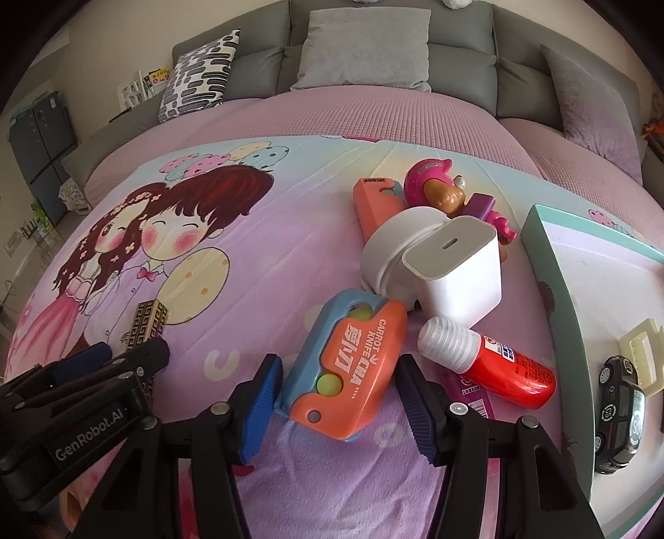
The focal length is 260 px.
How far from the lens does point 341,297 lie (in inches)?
4.81

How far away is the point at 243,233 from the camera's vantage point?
0.583 feet

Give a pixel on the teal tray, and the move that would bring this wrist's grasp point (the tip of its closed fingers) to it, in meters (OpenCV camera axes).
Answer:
(552,299), offset (0.126, -0.033, -0.019)

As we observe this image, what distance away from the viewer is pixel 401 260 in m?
0.109

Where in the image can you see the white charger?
(457, 270)

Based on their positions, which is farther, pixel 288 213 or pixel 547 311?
pixel 288 213

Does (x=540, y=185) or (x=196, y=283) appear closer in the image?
(x=196, y=283)

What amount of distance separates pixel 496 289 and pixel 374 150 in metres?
0.213

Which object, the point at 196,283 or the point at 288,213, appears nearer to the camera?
the point at 196,283

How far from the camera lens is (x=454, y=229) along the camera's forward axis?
0.333 feet

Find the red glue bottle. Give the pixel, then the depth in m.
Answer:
[494, 365], 0.086 m

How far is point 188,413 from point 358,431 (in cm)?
8.8

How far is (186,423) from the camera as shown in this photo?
6.8 centimetres

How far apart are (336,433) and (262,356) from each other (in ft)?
0.191

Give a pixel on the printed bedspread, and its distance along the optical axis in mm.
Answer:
(257, 257), 163 mm

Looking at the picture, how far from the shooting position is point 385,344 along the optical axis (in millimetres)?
105

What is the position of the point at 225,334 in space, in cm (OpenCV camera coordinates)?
(-6.3, 2.4, 13.3)

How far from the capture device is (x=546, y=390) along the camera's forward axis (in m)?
0.081

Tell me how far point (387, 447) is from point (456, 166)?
0.258 m

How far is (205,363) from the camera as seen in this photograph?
12.3 centimetres

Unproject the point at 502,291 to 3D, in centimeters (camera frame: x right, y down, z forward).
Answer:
(10.2, -0.1, 13.4)
